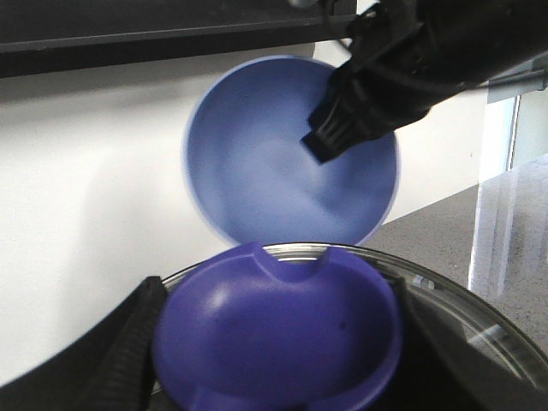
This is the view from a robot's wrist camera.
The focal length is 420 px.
Is point [78, 140] less than 82 centimetres away from where the picture was taken? Answer yes or no. Answer: yes
Is point [154, 133] less than 30 centimetres away from where the picture was taken? Answer yes or no. Answer: no
Is point [265, 134] less than 17 centimetres away from where the picture was taken? Answer yes or no. Answer: no
Is point [435, 63] less than 10 centimetres away from where the picture was taken? Answer yes or no. Answer: no
Is point [245, 260] less than 30 centimetres away from where the picture was taken? Answer yes or no. Answer: yes
Is point [338, 300] less than 8 centimetres away from where the picture was taken? Answer yes or no. Answer: no
